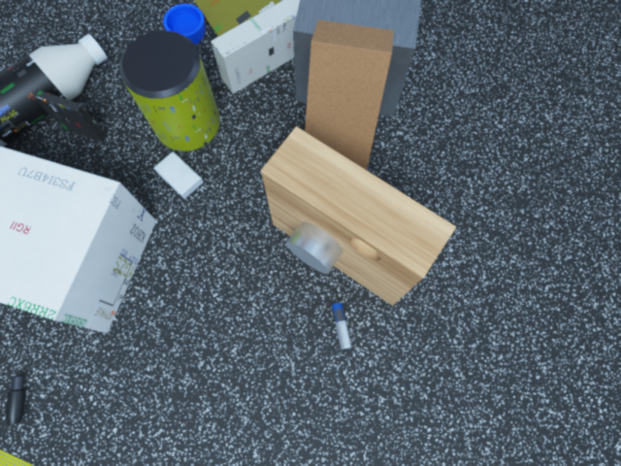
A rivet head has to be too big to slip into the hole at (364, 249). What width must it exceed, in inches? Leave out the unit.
1.2

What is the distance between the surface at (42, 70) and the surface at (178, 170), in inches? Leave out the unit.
6.8

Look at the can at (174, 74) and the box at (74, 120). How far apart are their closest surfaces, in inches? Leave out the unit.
2.1

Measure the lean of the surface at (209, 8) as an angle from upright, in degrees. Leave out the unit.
75

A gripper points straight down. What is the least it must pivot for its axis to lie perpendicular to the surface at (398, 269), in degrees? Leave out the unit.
90

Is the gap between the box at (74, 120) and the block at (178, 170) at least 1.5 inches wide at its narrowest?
Yes

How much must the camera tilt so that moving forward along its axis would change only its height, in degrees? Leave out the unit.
18

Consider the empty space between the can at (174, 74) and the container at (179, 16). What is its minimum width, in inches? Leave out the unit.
2.6

